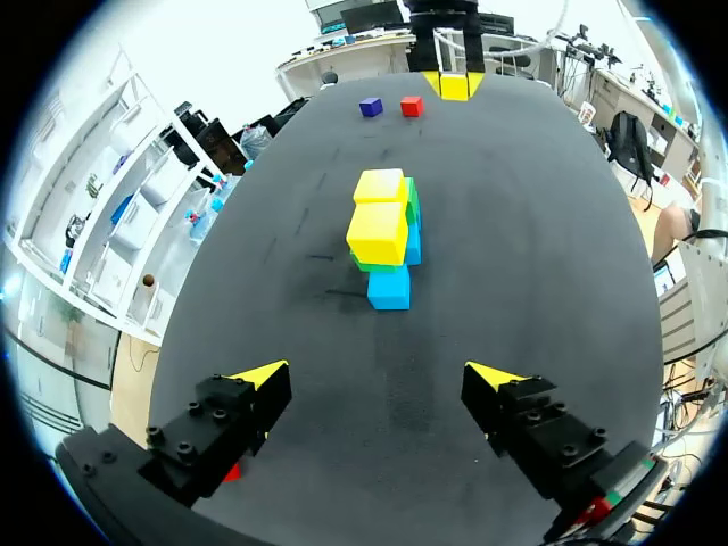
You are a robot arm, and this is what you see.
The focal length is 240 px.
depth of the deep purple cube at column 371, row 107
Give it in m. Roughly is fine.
0.36 meters, roughly.
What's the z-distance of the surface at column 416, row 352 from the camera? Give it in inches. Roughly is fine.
7 inches from the camera.
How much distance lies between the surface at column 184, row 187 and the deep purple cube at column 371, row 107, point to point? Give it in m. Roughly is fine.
Around 1.35 meters, point to point.
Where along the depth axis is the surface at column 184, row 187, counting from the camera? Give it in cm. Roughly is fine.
103 centimeters.
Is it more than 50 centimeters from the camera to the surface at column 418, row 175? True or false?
False
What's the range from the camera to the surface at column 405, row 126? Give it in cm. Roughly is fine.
I'd say 34 centimeters.
